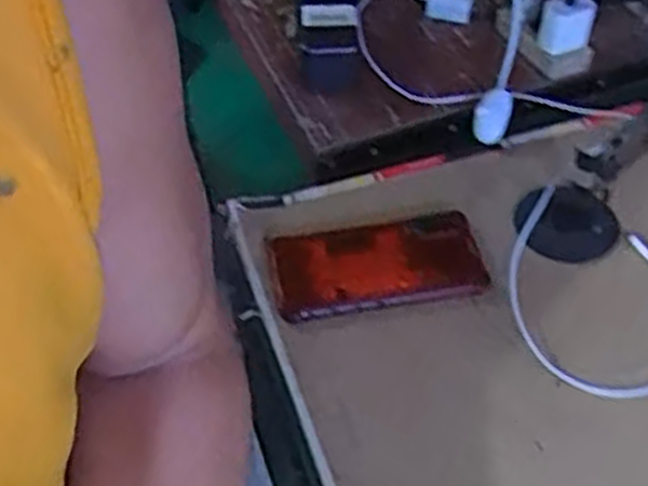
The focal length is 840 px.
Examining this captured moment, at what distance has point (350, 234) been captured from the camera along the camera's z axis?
0.682 meters

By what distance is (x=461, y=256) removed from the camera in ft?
2.166

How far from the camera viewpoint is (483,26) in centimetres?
83.1

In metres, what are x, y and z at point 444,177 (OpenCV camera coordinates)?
(0.103, -0.056, 0.722)

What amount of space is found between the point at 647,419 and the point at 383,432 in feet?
0.600

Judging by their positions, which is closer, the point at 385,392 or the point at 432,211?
the point at 385,392

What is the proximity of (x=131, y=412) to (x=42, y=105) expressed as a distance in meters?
0.200

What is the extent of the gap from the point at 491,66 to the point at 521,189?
15.2cm

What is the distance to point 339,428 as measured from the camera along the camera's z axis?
1.907 feet

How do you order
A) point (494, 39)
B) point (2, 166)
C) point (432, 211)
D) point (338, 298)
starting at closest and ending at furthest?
point (2, 166), point (338, 298), point (432, 211), point (494, 39)

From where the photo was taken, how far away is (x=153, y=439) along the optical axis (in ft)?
1.240

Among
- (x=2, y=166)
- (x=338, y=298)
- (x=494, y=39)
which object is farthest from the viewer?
(x=494, y=39)

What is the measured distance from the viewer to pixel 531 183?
0.706 metres

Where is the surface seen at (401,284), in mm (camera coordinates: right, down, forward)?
(59, 32, 647)

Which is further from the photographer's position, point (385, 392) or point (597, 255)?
point (597, 255)

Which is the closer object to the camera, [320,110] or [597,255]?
[597,255]

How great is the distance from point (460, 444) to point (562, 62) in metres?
0.383

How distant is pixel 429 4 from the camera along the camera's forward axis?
2.761ft

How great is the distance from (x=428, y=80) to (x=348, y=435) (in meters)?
0.368

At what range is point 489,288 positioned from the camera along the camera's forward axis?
638mm

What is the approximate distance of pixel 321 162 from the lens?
0.745 metres

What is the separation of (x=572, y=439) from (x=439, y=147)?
0.285m

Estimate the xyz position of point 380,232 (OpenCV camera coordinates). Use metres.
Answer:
(0.045, -0.008, 0.673)
